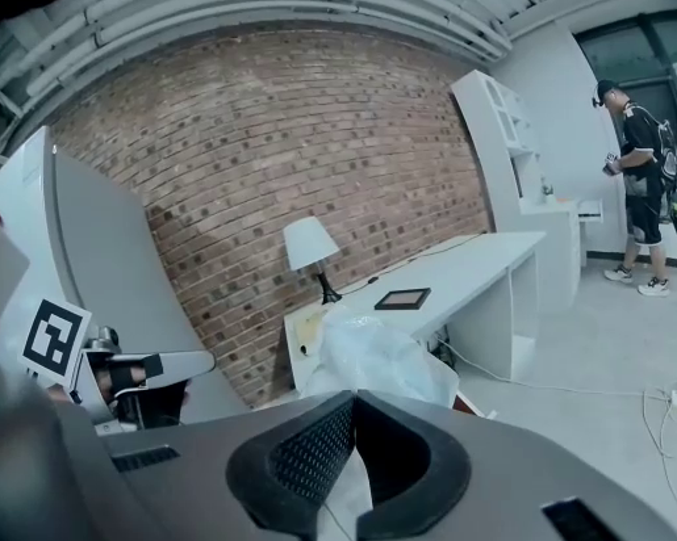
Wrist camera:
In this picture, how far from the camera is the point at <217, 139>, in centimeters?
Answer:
79.5
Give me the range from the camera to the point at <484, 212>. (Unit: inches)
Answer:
55.7
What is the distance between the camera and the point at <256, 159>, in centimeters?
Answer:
86.3
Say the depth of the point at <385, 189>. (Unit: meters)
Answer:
1.089
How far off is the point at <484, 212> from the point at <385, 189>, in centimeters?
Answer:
101.0
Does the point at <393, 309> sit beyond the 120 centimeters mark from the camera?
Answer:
no
